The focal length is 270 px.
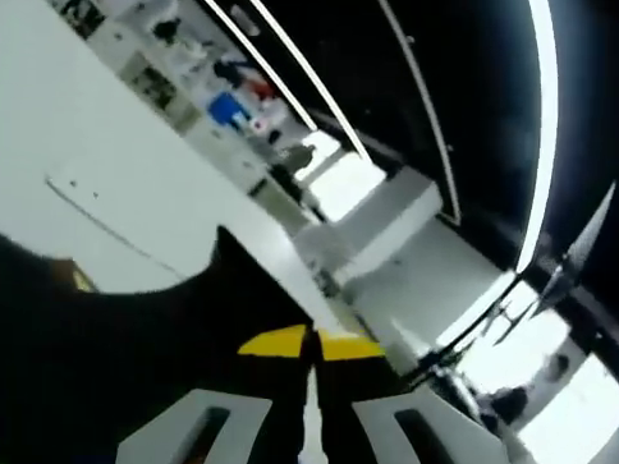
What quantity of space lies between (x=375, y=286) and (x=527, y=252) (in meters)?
2.657

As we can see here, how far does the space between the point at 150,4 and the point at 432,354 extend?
14.200ft

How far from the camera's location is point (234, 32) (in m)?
4.700

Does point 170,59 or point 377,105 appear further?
point 377,105

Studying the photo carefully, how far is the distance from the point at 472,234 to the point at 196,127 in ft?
15.433

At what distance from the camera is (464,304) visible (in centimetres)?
384.5

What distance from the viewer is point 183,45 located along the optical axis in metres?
1.466

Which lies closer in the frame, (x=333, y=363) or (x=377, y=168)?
(x=333, y=363)

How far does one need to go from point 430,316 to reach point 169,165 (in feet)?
14.586

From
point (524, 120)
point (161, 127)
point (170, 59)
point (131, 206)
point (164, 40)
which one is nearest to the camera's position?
point (131, 206)

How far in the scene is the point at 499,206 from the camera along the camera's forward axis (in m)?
3.137

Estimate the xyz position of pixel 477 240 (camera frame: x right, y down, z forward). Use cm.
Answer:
(303.8, 21.0, 424.8)

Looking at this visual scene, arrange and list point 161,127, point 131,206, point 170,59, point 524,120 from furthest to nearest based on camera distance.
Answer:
point 524,120 > point 170,59 > point 161,127 > point 131,206

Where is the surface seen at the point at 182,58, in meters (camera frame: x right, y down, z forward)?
(-0.939, -1.254, 1.528)

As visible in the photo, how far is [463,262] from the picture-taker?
4.217m

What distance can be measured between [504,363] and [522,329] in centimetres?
60.3

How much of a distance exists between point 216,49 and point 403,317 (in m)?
6.551

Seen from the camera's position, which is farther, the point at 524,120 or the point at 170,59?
the point at 524,120

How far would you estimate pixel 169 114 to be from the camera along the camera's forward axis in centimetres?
352.5

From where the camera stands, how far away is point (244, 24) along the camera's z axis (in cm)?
436.7

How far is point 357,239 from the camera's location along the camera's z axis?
4222 mm

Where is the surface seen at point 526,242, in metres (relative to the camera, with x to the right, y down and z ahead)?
(2.714, 0.185, 2.609)

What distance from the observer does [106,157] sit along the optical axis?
30.7 cm
